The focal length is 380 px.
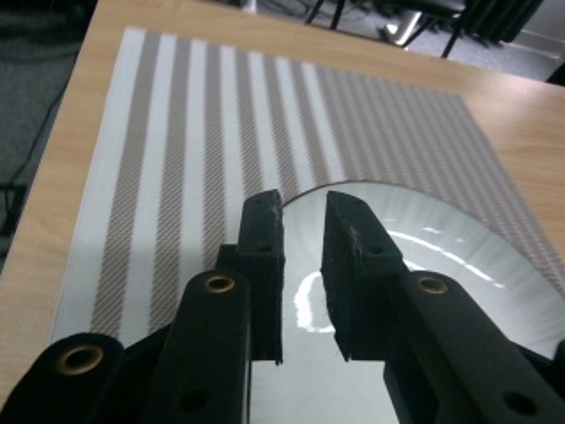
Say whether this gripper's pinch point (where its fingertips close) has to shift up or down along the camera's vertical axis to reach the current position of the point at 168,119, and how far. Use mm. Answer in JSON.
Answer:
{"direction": "up", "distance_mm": 65}

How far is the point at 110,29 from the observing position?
274 mm

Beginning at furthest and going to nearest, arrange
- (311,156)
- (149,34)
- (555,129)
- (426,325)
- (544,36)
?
(544,36) → (555,129) → (149,34) → (311,156) → (426,325)

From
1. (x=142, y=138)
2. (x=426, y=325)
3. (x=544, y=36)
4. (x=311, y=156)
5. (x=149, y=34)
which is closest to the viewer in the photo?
(x=426, y=325)

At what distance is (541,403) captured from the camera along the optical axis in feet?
0.15

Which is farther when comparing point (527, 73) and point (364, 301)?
point (527, 73)

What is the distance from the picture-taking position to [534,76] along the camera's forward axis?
2.17m

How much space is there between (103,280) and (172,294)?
1.19 inches

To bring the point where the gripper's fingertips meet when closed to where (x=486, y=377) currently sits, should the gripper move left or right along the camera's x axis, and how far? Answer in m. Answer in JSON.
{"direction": "right", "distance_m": 0.022}

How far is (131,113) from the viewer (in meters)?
0.23

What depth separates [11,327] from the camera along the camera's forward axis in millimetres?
142

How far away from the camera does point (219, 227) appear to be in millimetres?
199

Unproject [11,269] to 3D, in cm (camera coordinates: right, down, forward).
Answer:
(-11.4, 2.4, 15.5)

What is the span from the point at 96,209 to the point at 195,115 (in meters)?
0.09

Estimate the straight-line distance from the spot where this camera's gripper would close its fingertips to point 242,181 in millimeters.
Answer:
116

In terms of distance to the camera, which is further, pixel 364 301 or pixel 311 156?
pixel 311 156

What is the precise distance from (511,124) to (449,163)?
0.404 feet

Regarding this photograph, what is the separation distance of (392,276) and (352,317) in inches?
0.46

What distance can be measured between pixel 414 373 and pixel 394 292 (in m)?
0.01

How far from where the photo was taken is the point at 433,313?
0.06 meters

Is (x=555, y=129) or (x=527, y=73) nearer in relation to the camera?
(x=555, y=129)

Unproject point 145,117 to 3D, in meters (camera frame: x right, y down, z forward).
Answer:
(-0.084, -0.058, 0.231)

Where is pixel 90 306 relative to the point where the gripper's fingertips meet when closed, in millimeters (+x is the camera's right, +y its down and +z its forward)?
(-85, 32, 42)

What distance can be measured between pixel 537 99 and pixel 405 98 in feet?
0.62

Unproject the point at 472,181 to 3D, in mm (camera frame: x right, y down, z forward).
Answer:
(142, -23, 292)

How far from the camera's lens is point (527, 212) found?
0.948 feet

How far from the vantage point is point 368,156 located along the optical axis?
0.27m
